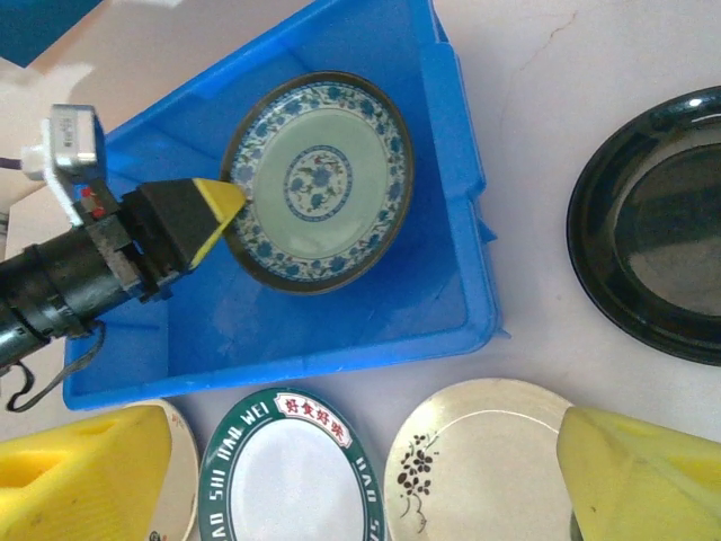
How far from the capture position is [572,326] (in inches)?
10.67

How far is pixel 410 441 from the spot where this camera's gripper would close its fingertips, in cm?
22.2

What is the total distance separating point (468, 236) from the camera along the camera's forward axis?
0.706ft

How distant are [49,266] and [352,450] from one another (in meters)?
0.23

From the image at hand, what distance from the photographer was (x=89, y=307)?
0.27 meters

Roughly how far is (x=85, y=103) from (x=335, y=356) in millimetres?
468

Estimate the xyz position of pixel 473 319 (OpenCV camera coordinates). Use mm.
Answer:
(54, 23, 206)

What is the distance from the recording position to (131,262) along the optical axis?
25.3 centimetres

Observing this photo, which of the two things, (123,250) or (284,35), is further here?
(284,35)

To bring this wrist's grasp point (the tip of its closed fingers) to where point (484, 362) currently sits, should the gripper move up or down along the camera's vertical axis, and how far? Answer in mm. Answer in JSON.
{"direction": "down", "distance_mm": 27}

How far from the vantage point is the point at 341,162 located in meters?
0.31

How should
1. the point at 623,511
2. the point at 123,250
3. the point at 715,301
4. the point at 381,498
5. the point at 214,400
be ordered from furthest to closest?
1. the point at 214,400
2. the point at 381,498
3. the point at 123,250
4. the point at 715,301
5. the point at 623,511

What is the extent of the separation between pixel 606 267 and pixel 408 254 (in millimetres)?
132

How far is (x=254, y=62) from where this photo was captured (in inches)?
12.93

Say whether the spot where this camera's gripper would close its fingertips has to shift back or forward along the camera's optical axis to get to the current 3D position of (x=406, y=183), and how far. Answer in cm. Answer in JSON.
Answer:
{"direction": "forward", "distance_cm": 18.0}

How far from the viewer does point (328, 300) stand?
0.36 metres

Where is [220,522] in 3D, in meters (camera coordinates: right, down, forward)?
(-0.116, 0.212, 0.368)

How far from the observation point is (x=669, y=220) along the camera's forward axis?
24.8cm

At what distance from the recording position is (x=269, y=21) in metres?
0.42

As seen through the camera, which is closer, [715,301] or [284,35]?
[715,301]

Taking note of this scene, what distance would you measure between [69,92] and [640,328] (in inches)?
22.95

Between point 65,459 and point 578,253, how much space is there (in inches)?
10.30

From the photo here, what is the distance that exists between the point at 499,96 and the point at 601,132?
0.249 feet

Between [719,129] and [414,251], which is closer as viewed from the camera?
[719,129]

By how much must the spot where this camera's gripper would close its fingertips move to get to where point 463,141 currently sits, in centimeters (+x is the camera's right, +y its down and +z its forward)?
(5.2, -9.9, 13.1)

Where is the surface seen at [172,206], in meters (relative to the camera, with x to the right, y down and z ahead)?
(-0.120, -0.041, 0.286)

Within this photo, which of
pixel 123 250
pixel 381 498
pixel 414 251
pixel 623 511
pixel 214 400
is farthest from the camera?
pixel 214 400
